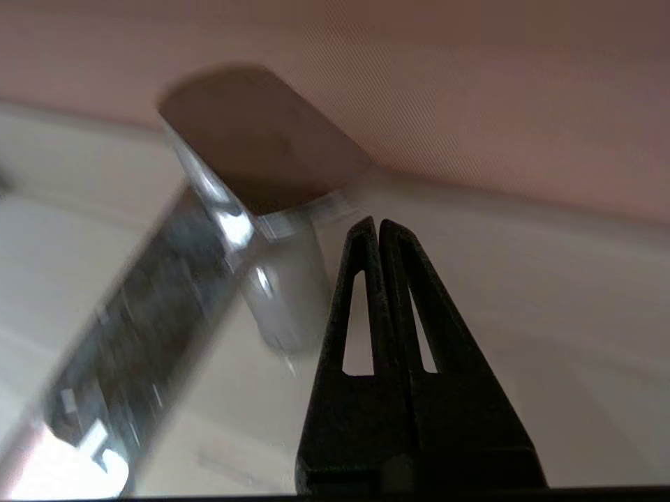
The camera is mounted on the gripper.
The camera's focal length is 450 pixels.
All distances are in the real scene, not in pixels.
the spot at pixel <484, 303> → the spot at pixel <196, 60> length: 20.7cm
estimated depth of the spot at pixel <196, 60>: 24.2cm
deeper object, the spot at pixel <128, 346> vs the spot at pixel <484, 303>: The spot at pixel <484, 303>
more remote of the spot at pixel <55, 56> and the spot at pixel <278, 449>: The spot at pixel <55, 56>
